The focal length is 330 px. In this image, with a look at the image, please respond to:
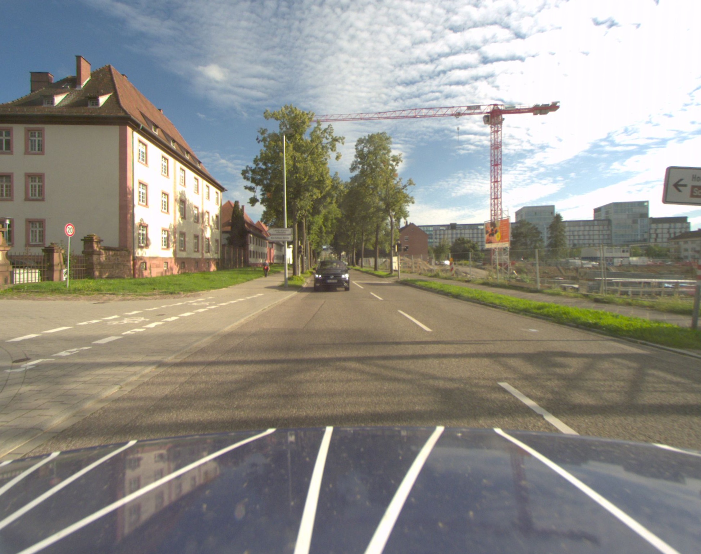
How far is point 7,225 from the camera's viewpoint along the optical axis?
20.2 metres

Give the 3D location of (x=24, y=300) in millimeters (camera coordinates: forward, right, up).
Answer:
(12272, -13028, -944)

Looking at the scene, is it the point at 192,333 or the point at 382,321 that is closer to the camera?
the point at 192,333

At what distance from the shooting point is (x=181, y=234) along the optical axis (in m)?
31.4

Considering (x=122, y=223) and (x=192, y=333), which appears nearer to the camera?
(x=192, y=333)

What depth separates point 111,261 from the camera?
2052cm

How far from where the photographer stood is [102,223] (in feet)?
73.1

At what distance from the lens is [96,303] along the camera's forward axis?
12.3m

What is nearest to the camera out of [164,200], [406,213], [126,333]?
[126,333]

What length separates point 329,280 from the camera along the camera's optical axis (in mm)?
16320

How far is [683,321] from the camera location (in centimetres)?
919

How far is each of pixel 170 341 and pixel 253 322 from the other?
2.43 meters

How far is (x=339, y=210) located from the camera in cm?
5643

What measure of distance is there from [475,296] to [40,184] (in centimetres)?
2968

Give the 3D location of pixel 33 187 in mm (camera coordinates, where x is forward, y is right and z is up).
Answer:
(22168, -23249, 6493)

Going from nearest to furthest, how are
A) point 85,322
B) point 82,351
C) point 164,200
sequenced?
point 82,351 → point 85,322 → point 164,200

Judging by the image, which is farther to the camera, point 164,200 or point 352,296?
point 164,200

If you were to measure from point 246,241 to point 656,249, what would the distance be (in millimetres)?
57060

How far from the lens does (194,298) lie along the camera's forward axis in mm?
13879

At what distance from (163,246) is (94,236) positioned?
9.03 meters

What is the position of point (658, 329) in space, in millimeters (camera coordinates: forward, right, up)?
(7440, 6483, -1096)

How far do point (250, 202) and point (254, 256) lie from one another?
4740 cm

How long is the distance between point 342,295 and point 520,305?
24.8 feet
